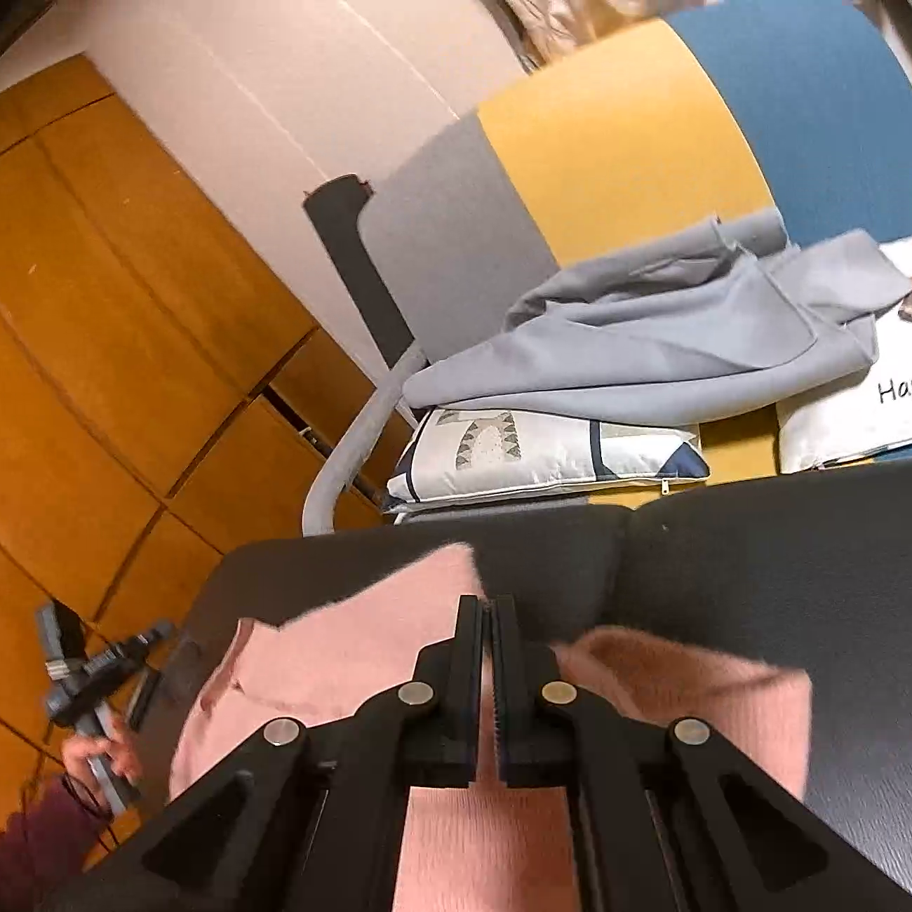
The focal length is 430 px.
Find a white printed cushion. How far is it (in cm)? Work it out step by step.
Pixel: (492, 454)
Edge pixels: (538, 413), (547, 494)
Apparent size = √((547 - 538)² + (494 - 413)²) = 81 px
Real size ≈ 10.9 cm
Depth = focal length · real size / apparent size = 430 · 10.9 / 81 = 57.9 cm
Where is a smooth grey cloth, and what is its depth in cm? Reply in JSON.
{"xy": [710, 321], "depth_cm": 44.1}
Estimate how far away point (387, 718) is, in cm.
7.0
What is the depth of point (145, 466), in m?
0.844
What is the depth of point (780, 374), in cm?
34.9
